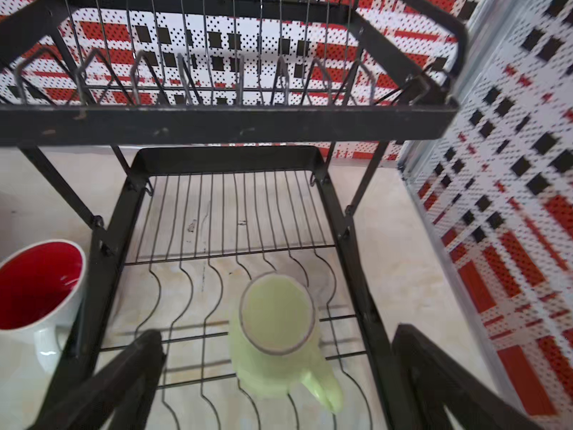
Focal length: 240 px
(1) Going by depth from the camera, is the spot at pixel (308, 52) the nearer one relative to the black two-tier dish rack at (191, 123)? (Y/N)
Solution: N
(2) Going by depth from the camera, is the pale-green mug at (277, 328) the nearer one relative to the spot at pixel (107, 17)? (Y/N)
Solution: Y
(3) Going by depth from the camera, is the spot at pixel (462, 36) the nearer one relative to the spot at pixel (212, 285)? (Y/N)
Solution: Y
(4) Going by depth from the camera, is the spot at pixel (161, 306) the nearer one relative to the spot at pixel (363, 126)? (Y/N)
Solution: N
(5) What distance is the spot at pixel (37, 379) from the camera at (cm)?
Solution: About 23.7 cm
(6) Distance, the black two-tier dish rack at (191, 123) to the pale-green mug at (277, 328) (cm)?
Solution: About 13.6 cm
(7) Please determine how far apart the spot at pixel (161, 306) and the spot at pixel (212, 285) are. [cm]
Solution: About 6.4 cm
